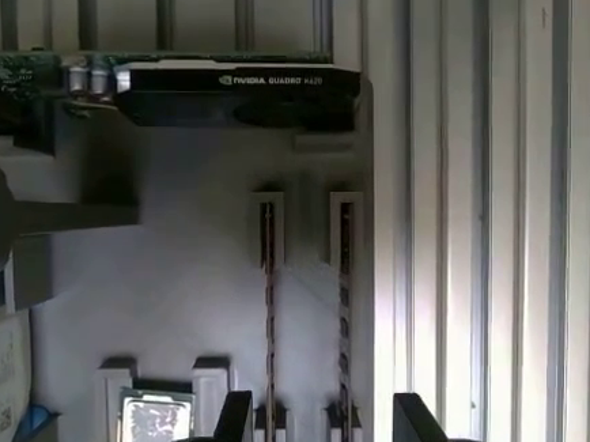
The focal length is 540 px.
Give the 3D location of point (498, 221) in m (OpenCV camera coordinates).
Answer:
(0.103, 0.000, 0.274)

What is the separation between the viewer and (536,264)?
27.6 cm

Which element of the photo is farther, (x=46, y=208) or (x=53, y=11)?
(x=53, y=11)

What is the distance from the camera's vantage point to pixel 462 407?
0.909 ft

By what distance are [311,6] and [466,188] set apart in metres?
0.119

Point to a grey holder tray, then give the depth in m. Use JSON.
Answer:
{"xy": [189, 235], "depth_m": 0.263}

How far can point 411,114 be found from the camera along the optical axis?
0.270 metres

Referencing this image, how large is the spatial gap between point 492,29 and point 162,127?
0.170 meters

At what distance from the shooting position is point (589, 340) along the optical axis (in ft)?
0.914

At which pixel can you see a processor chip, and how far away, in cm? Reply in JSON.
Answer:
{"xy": [157, 423], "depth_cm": 25.5}

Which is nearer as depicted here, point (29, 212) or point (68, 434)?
point (29, 212)

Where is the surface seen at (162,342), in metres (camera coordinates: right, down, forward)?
(-0.066, 0.060, 0.264)

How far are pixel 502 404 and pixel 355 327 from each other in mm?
89

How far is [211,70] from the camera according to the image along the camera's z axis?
0.189 metres

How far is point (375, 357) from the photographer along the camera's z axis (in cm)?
27.3

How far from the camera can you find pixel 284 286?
265mm

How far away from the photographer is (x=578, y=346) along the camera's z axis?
0.278 metres

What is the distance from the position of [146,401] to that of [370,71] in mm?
195

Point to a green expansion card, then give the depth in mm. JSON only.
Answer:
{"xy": [123, 78], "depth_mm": 190}
